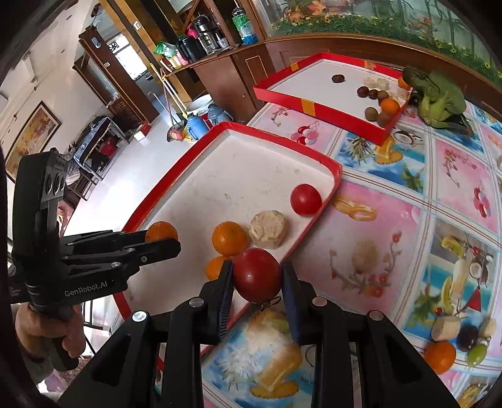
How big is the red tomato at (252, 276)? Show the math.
True span ≈ 2.7 cm
Endpoints: (233, 276), (281, 276)
Apparent span = 281 - 233 = 48 px
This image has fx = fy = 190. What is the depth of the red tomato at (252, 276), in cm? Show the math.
Distance from the camera = focal length × true span / apparent span = 190 × 2.7 / 48 = 10.7 cm
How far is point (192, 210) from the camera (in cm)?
25.0
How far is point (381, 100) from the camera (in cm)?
23.7
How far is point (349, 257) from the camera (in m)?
0.17
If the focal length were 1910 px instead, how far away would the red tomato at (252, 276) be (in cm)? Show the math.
Distance from the camera = focal length × true span / apparent span = 1910 × 2.7 / 48 = 107.4 cm
